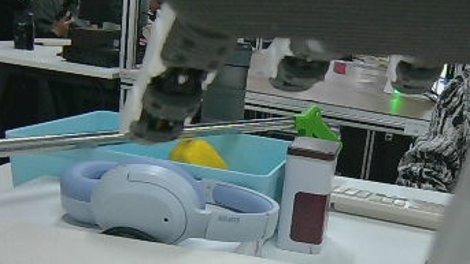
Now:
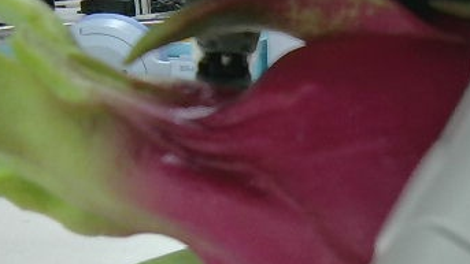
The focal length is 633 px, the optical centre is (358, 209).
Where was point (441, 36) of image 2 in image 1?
out of view
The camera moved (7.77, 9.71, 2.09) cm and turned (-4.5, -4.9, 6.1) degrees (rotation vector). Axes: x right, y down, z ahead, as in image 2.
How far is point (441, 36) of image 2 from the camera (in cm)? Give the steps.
In image 1: out of view, so can't triangulate
Estimated depth ≈ 9.6 cm
